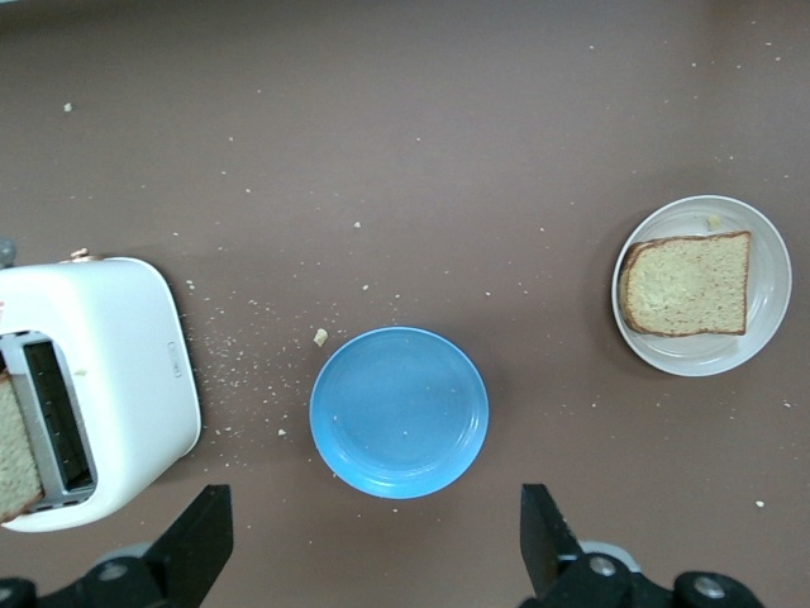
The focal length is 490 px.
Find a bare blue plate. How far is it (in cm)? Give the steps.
Location: (399, 413)
Edge pixels: (309, 413), (489, 413)
Size in pixels = 489 - 309 = 180 px
Physical size ≈ 19.9 cm
Distance = focal length × physical size / size in pixels = 490 × 19.9 / 180 = 54.2 cm
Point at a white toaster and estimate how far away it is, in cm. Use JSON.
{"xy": [101, 367], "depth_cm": 39.7}
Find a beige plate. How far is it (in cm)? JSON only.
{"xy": [772, 318], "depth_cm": 53.6}
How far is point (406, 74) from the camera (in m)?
0.519
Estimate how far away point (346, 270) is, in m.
0.544
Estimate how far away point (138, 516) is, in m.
0.577
